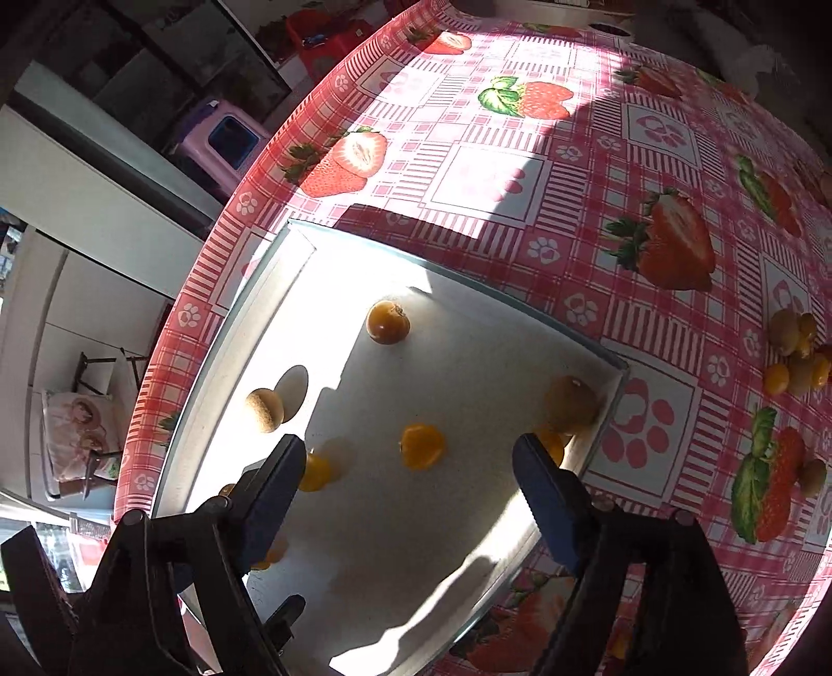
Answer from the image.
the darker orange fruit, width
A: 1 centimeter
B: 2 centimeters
B
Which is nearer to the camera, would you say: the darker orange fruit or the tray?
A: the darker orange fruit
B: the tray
A
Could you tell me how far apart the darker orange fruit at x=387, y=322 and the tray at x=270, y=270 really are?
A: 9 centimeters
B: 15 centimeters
A
